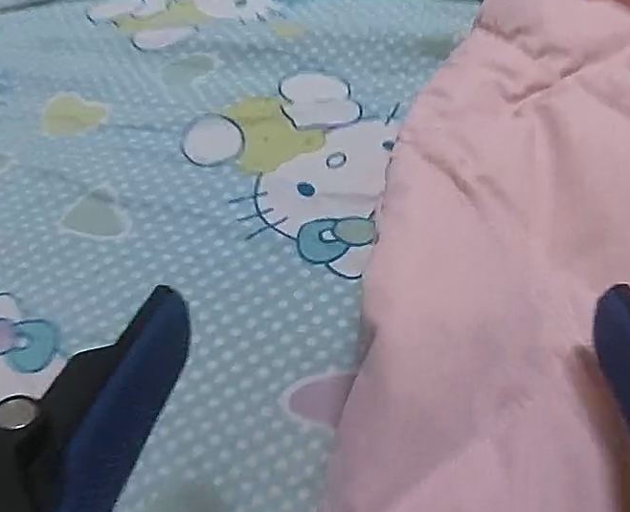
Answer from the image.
1. I need the depth offset of the surface at (10,146) relative to the surface at (117,332), please. Use a full sentence.
The depth of the surface at (10,146) minus the depth of the surface at (117,332) comes out to 4.9 cm.
2. what is distance between the surface at (445,393) and the surface at (117,332)
Use a full sentence.
The 3D distance between the surface at (445,393) and the surface at (117,332) comes to 13.9 cm.
3. Less than 30 cm from the camera: is that where the surface at (232,366) is? Yes or no?
yes
4. How far into the scene is the surface at (249,26), counting from the camera? Use a full sentence.
From the lens, the surface at (249,26) is about 30.4 cm away.
5. Can you tell me whether the surface at (144,74) or the surface at (445,393) is closer to the camera? Use a full sentence.
For the surface at (144,74) versus the surface at (445,393), closer to the camera is the surface at (445,393).
6. How far into the scene is the surface at (269,386), counting from the camera? Use a full sentence.
The image puts the surface at (269,386) at a depth of 20.0 cm.
7. what is distance between the surface at (249,26) and the surface at (232,366)
Use a full sentence.
As the crow flies, the surface at (249,26) to the surface at (232,366) is 19.1 cm.
8. Using depth, how far is the surface at (10,146) from the surface at (144,74)? Use a full sentence.
distance from the surface at (10,146) to the surface at (144,74) is roughly 8.0 cm
